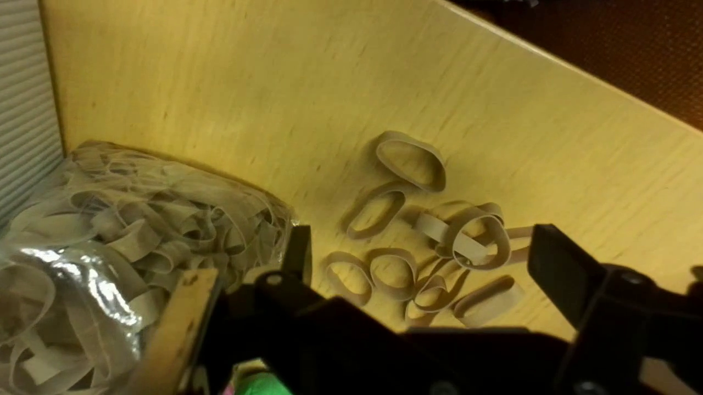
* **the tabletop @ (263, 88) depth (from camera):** 10 inches.
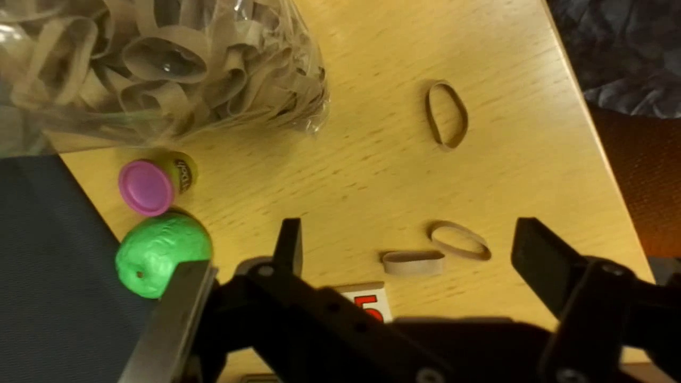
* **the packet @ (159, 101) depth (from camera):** 7 inches.
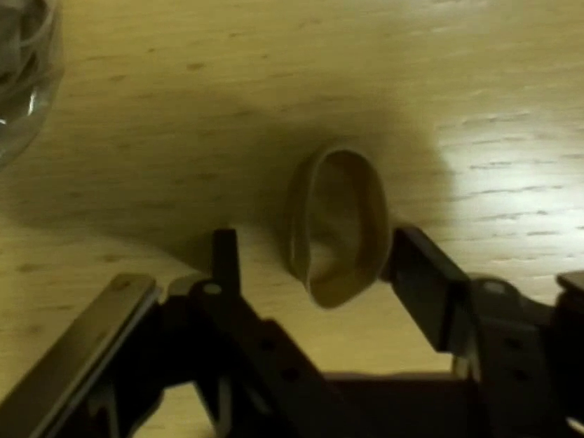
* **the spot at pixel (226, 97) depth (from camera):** 6 inches.
